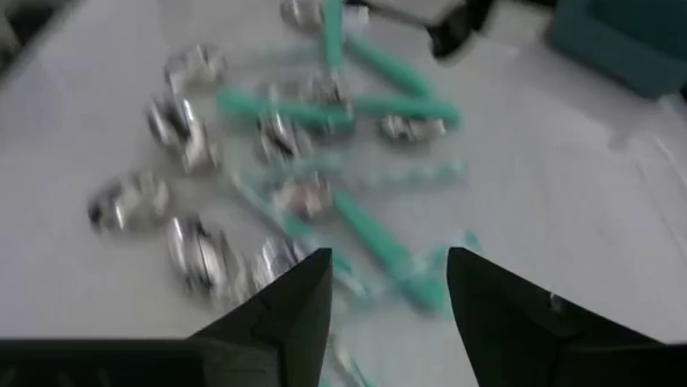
The distance from the camera to the surface at (28, 274) comes out to 0.21 meters.
The surface at (8, 223) and the surface at (555, 148) differ in depth, and the closer of them is the surface at (8, 223).
In this image, the depth of the surface at (396, 331) is roughly 0.23 meters.
